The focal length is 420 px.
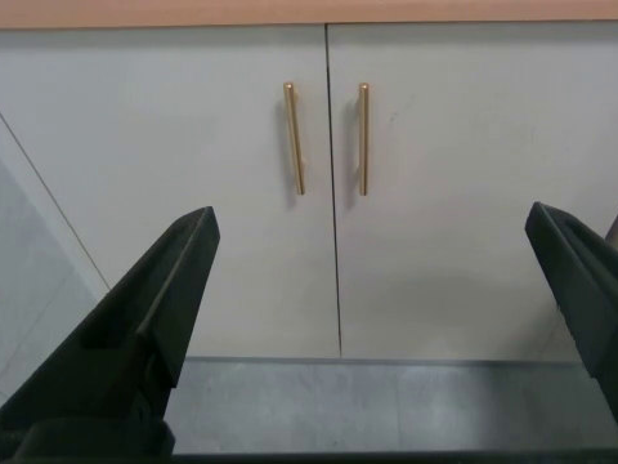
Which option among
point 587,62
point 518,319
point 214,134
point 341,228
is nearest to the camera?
point 587,62

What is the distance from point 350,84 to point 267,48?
0.337 feet

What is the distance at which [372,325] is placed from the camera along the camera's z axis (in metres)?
0.836

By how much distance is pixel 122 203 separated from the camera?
2.138 ft

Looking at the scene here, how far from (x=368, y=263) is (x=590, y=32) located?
0.438 metres

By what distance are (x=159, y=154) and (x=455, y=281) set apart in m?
0.519

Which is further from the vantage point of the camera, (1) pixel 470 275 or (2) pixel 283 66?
(1) pixel 470 275

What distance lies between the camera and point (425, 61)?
47.1 centimetres

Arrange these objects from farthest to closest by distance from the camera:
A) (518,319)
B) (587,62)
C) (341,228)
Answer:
(518,319) > (341,228) > (587,62)

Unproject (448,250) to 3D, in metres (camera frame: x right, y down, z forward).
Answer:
(0.230, 0.030, 0.677)

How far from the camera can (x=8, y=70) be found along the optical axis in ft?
1.715

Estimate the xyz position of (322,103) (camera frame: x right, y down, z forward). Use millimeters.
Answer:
(18, -157, 519)

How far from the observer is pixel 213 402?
0.993 meters

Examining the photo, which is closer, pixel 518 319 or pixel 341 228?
pixel 341 228

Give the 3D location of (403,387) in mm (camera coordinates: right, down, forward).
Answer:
(228, 372, 990)

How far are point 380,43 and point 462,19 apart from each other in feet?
0.292

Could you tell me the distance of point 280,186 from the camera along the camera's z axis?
61.1cm

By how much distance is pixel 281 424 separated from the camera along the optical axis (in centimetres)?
94.3

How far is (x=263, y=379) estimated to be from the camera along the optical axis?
103.0cm

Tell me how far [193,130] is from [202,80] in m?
0.072

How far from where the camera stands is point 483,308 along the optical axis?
0.776 m

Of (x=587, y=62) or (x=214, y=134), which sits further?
(x=214, y=134)

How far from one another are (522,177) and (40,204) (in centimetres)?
70.7
